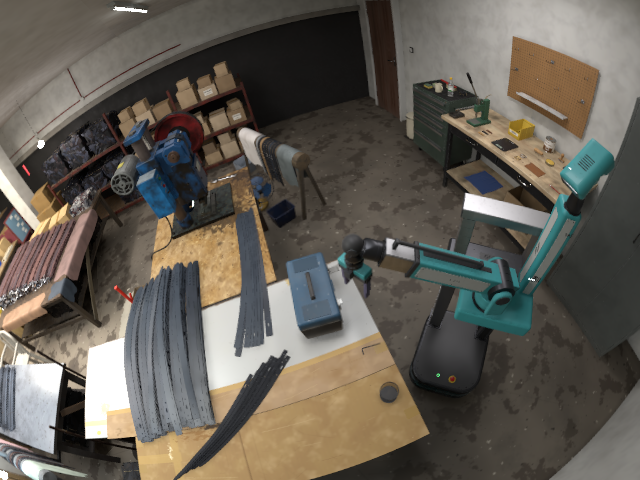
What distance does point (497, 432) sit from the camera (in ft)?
4.548

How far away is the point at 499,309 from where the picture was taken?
93.9 cm

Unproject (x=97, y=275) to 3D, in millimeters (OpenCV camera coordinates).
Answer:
(-3200, 511, 3205)

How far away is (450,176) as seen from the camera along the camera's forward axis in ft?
9.374

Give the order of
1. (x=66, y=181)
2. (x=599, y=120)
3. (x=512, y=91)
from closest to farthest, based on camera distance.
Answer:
(x=599, y=120) < (x=512, y=91) < (x=66, y=181)

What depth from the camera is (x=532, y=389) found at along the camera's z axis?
4.913 feet

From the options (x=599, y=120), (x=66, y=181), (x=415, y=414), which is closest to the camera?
(x=415, y=414)

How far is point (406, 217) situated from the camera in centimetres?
286.0

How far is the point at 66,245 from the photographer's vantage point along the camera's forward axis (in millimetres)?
2629

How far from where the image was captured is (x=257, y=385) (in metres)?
1.243

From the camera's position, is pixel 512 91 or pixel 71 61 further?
pixel 71 61

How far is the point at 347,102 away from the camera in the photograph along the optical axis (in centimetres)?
513.4

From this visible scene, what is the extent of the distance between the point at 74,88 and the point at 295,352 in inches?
214.95

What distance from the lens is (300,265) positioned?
147.4 centimetres

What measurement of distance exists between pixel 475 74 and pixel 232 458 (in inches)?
148.48

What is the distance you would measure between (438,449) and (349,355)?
108.4cm

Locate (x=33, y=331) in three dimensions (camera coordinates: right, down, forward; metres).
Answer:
(-3.912, 1.249, 2.324)

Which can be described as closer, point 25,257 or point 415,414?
point 415,414

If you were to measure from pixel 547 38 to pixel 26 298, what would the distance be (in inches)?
238.37

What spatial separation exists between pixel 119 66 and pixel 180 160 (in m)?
3.657

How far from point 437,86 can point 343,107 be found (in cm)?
261.8

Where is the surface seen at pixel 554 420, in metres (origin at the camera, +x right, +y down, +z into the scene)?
(1.720, 1.324, 1.277)
